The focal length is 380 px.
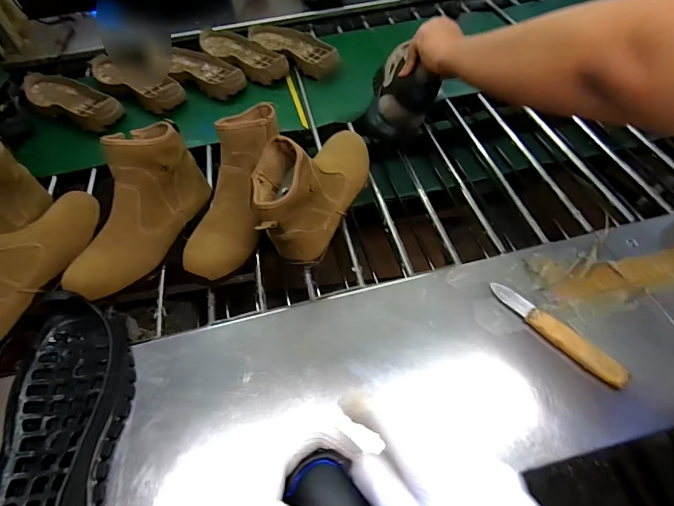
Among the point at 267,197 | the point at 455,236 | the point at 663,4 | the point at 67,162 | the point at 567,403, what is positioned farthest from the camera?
the point at 455,236

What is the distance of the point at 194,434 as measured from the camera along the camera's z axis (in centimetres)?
39.8

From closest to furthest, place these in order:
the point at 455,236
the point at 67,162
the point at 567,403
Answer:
the point at 567,403 < the point at 67,162 < the point at 455,236

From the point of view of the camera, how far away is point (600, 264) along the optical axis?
48.7 centimetres

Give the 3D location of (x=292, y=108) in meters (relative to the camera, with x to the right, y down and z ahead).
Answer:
(-0.094, -0.307, 0.801)

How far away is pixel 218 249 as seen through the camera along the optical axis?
20.03 inches

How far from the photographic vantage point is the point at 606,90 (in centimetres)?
32.7

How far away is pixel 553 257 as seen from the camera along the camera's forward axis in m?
0.504

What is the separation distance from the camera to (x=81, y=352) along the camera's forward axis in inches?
17.84

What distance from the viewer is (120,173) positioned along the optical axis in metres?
0.513

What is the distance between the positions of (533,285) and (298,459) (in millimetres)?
356

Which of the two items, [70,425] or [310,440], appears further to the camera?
[70,425]

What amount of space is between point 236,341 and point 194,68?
71.1 centimetres

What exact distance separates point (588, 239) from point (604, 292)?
0.084m

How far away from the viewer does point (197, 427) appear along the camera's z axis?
1.319 feet

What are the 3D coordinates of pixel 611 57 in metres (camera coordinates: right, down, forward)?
(0.227, -0.161, 0.313)

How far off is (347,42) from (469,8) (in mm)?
351

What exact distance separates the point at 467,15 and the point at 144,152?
0.929 metres

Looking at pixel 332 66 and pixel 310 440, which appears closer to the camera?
pixel 310 440

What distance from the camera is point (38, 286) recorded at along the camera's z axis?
51.0 cm

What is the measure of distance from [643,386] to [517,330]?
13.4cm

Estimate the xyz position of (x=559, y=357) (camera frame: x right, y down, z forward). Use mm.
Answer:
(248, 116, 422)

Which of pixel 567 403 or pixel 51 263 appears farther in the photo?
pixel 51 263
